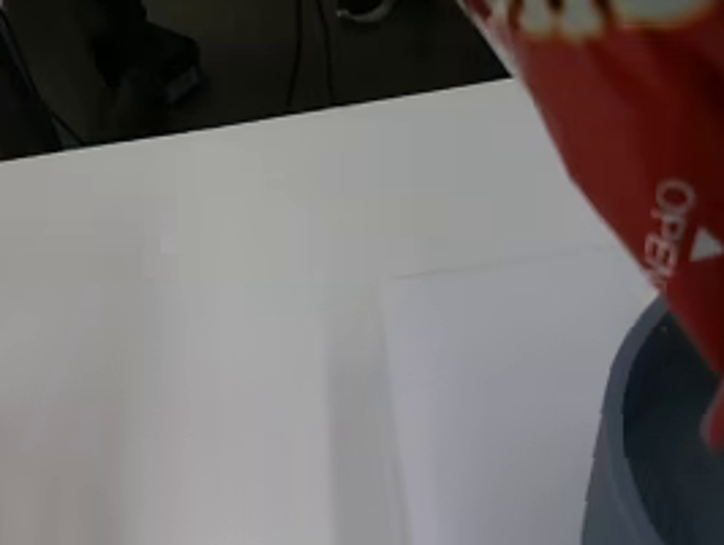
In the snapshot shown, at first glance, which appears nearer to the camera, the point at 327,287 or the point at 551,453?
the point at 551,453

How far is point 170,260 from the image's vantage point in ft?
1.489

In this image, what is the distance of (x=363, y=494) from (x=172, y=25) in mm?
1869

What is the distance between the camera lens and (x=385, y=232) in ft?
1.457

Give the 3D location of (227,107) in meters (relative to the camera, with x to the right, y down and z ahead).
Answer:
(-0.294, -0.361, 1.805)

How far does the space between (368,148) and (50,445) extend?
9.26 inches

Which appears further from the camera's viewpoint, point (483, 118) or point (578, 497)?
point (483, 118)

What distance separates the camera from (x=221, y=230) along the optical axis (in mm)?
463

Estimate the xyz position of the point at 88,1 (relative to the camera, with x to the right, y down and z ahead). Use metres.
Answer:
(-0.532, -0.529, 1.618)

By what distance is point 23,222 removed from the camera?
0.487m

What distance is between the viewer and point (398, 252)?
0.435 m

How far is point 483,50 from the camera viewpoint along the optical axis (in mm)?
1811

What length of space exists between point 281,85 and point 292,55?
0.346ft

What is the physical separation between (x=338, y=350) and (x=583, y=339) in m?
0.123

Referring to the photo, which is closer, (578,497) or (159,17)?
(578,497)

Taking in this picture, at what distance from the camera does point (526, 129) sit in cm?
47.8

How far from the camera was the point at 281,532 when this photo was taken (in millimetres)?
350

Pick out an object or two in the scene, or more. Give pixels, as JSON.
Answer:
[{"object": "red packet", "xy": [635, 99]}]
